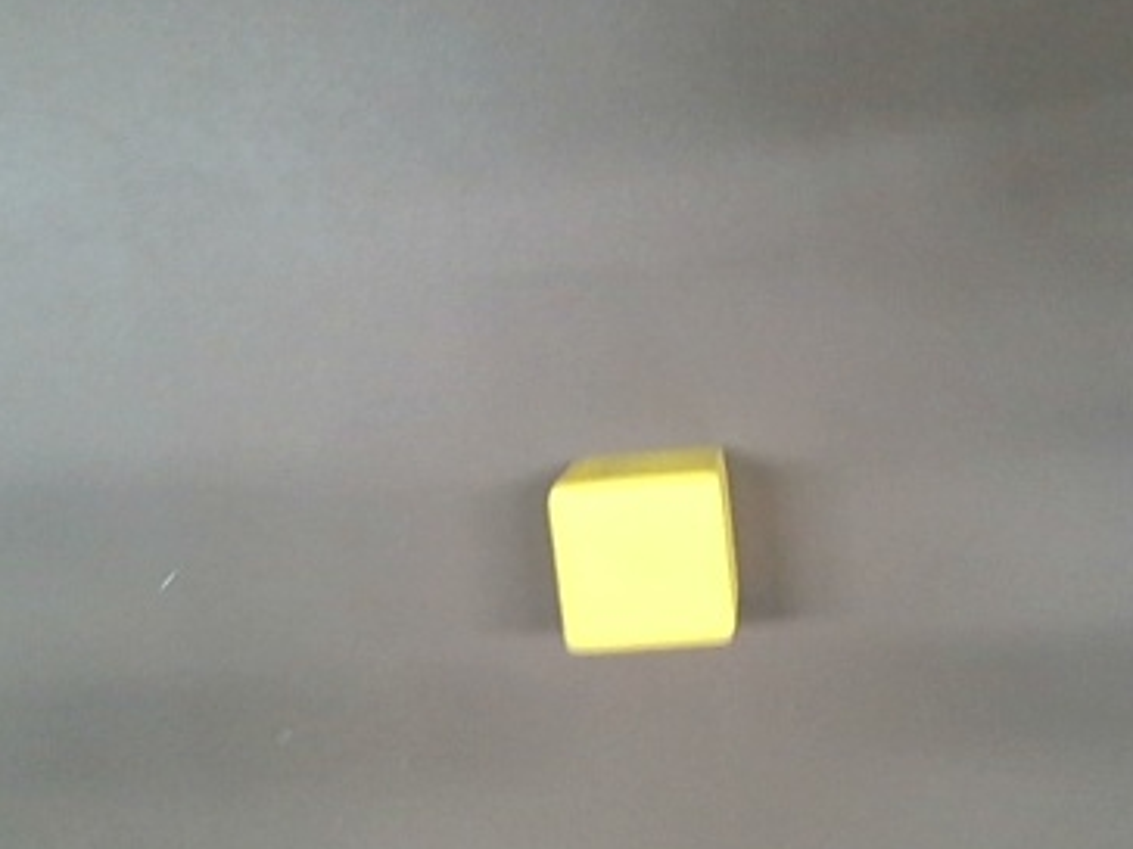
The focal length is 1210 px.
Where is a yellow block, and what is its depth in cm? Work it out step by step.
Pixel: (642, 539)
Opposite edges: (556, 559), (733, 545)
Size in pixels = √((733 - 556)² + (559 - 545)²) = 178 px
True size ≈ 5.1 cm
Distance from the camera = focal length · true size / size in pixels = 1210 · 5.1 / 178 = 34.7 cm
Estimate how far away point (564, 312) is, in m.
0.387
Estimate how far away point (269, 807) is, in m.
0.432
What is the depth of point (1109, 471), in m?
0.372
